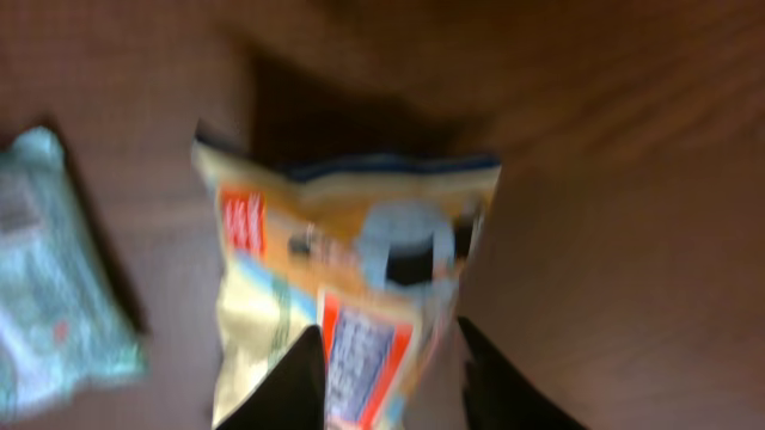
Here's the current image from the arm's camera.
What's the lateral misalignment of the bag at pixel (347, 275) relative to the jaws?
0.011 m left
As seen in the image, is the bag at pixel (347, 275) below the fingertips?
no
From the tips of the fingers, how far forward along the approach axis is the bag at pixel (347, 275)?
0.041 m
